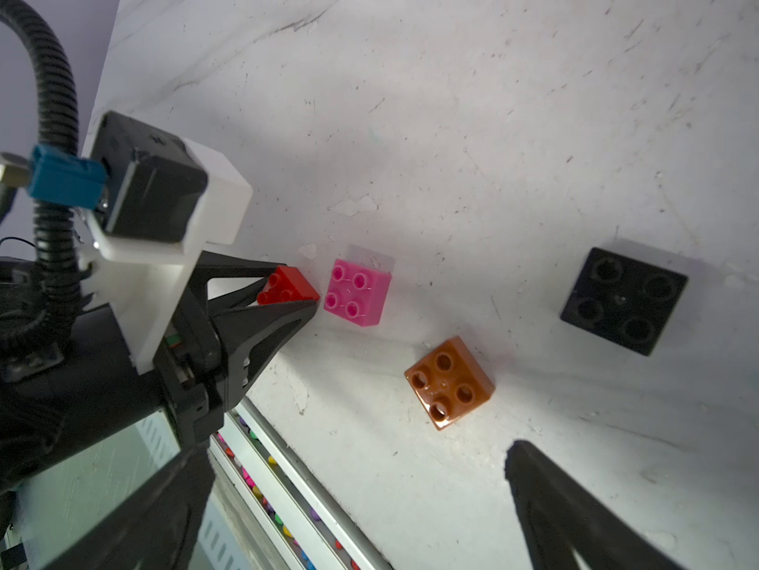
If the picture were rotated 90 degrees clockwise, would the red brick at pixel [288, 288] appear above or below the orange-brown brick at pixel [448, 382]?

above

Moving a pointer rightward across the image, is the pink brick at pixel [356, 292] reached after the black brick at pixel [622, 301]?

no

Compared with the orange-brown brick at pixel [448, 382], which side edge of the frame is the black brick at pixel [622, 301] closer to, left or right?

right

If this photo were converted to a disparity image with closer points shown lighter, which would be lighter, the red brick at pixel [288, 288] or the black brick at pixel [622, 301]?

the black brick

